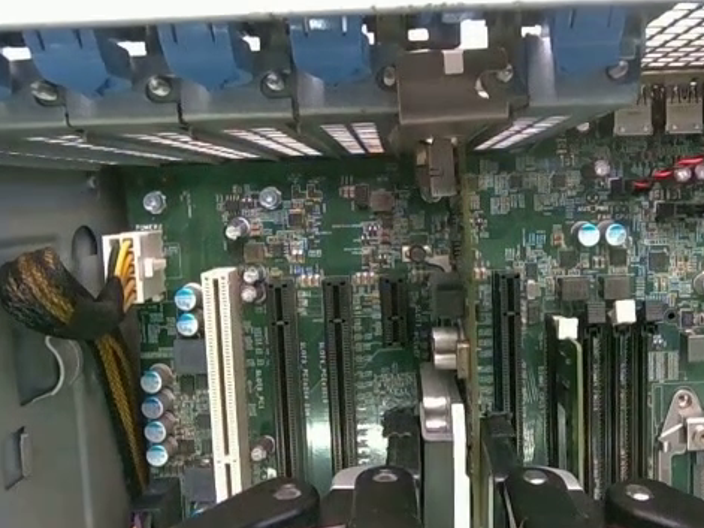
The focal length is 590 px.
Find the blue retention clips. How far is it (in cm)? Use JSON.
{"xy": [207, 51], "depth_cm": 9.1}
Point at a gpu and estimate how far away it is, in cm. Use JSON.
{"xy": [443, 434], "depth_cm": 14.6}
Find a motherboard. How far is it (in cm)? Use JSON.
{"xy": [343, 246], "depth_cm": 21.5}
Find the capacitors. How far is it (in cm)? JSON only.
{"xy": [163, 403], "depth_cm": 21.1}
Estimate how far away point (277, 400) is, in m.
0.216
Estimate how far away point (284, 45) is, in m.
0.101
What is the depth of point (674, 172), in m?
0.205
